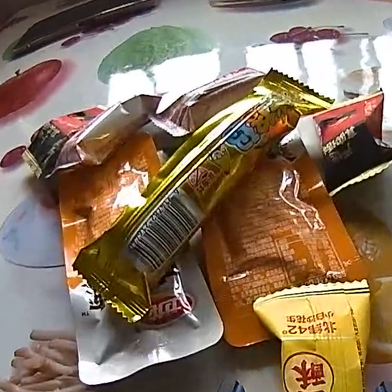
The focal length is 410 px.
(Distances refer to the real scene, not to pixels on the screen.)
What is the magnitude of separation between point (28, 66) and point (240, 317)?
13.12 inches

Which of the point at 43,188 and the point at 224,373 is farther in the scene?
the point at 43,188

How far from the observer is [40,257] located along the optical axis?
0.182m

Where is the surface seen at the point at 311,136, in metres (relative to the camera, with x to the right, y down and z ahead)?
(0.054, -0.030, 0.191)

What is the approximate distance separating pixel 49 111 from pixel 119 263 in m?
0.181

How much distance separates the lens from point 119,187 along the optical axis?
18.8 cm

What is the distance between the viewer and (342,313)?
0.362ft

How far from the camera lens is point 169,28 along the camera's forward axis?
325mm

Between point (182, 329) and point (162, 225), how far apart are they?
0.036 meters

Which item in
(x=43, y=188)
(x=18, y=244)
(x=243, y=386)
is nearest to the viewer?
(x=243, y=386)

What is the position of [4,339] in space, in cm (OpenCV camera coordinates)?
(-8.9, 5.6, 15.9)

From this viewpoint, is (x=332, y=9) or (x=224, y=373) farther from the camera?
(x=332, y=9)

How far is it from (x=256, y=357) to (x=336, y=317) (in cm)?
3.3

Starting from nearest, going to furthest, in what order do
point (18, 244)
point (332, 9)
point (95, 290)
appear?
point (95, 290) < point (18, 244) < point (332, 9)

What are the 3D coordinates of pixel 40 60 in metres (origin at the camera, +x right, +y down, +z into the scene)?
(-0.153, -0.134, 0.355)

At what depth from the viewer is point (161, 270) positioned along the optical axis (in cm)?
13.8

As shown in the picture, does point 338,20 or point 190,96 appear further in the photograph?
point 338,20

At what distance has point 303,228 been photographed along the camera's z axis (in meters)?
0.146

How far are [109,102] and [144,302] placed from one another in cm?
16.3

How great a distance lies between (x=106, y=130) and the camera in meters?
0.202

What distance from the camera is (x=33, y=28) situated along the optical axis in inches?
16.75

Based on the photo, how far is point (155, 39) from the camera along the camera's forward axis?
1.029ft
